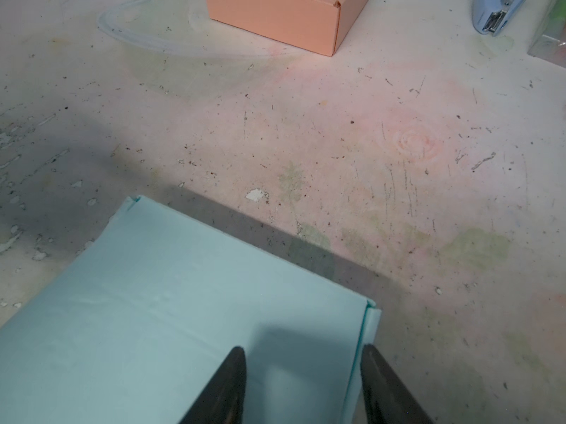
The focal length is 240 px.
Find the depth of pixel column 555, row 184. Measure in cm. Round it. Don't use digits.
eighteen centimetres

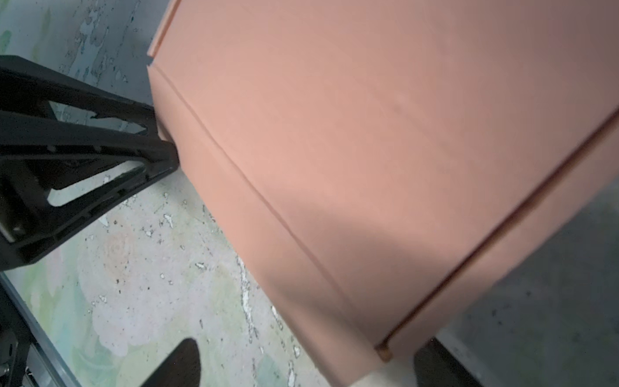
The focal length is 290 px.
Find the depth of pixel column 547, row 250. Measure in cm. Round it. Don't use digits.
ten centimetres

